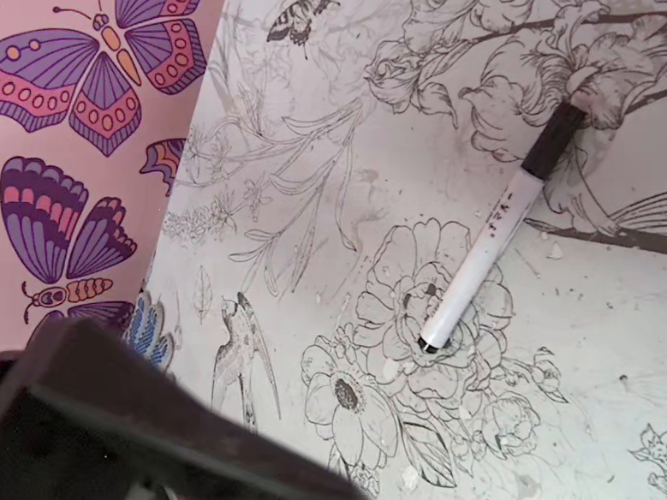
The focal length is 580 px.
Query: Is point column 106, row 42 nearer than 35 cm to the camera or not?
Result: No.
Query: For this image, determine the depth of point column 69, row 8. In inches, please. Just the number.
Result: 21.7
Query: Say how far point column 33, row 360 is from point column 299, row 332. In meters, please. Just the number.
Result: 0.288
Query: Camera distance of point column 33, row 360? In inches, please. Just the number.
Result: 5.3
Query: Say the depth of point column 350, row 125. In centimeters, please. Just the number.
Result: 39.8
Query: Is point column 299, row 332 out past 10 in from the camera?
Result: Yes.
